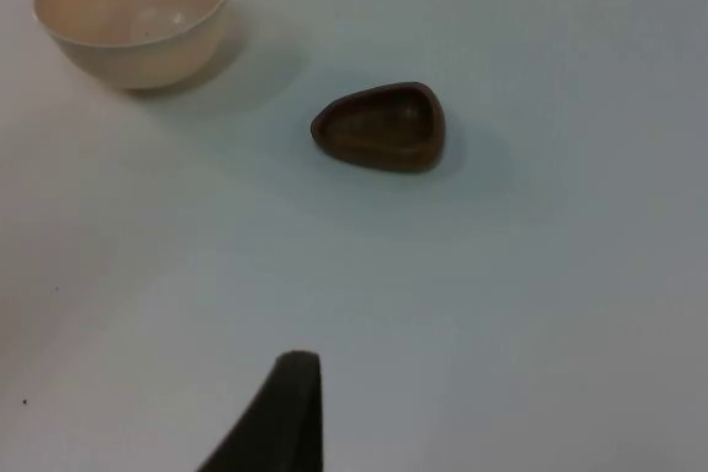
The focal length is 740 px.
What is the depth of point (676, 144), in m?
0.531
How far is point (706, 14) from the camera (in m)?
0.628
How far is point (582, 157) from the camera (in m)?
0.526
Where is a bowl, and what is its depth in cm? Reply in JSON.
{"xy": [135, 7], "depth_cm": 62.8}
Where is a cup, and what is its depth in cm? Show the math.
Position in the image: (378, 125)
Endpoints: (311, 127), (445, 127)
Size in pixels = 445 - 311 = 134 px
Physical size ≈ 9.5 cm
Depth = focal length · physical size / size in pixels = 740 · 9.5 / 134 = 52.5 cm
